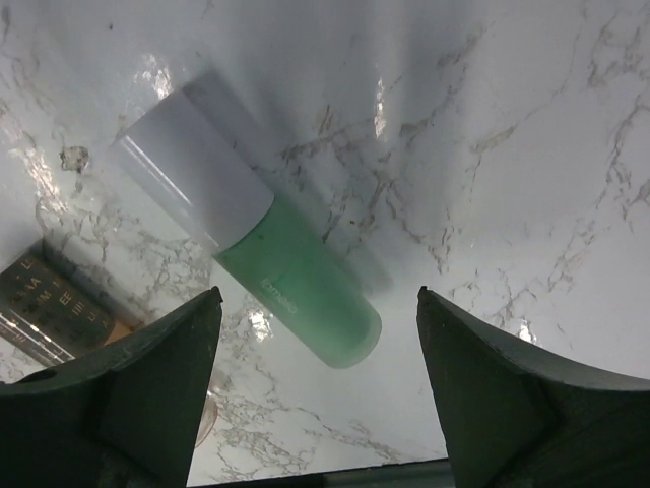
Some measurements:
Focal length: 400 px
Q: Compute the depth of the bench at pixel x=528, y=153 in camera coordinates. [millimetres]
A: 144
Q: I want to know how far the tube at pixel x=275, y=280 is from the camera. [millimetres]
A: 139
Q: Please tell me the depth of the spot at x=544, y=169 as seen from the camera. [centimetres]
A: 14.7
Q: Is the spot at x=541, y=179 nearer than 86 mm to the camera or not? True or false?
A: false
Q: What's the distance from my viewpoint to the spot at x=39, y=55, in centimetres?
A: 12.5
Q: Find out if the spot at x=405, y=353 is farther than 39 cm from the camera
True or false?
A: false
